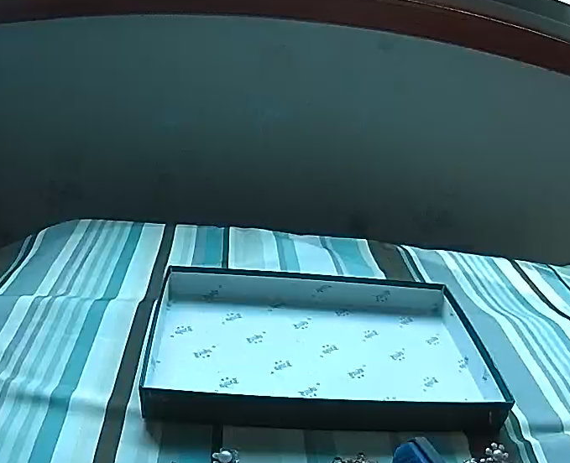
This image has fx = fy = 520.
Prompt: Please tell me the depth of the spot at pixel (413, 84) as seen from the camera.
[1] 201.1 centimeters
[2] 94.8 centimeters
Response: 2

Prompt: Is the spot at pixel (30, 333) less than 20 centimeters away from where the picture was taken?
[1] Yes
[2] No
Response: 2

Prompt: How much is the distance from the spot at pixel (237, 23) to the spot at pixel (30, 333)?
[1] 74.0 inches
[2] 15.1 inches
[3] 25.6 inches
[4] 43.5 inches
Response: 3

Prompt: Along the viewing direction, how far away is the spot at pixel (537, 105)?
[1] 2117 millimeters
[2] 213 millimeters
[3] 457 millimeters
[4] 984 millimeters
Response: 4

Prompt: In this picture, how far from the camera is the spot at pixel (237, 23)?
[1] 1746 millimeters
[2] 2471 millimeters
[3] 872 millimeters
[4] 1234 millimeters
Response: 3

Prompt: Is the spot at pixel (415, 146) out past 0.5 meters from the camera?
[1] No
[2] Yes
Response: 2

